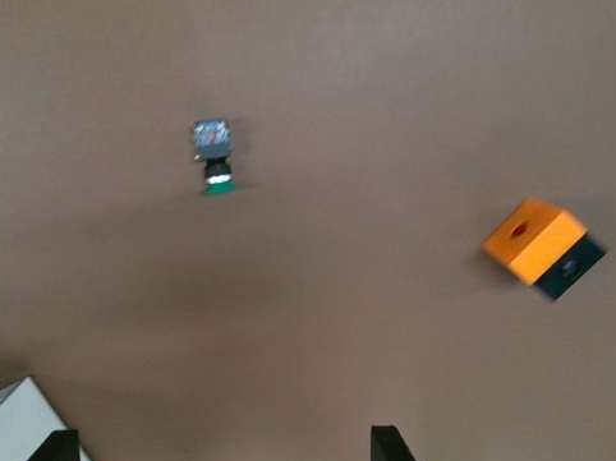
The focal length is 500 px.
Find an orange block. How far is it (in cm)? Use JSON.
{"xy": [541, 231], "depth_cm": 48.2}
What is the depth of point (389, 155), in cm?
53.8
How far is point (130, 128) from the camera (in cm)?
54.7
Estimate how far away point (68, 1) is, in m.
0.512
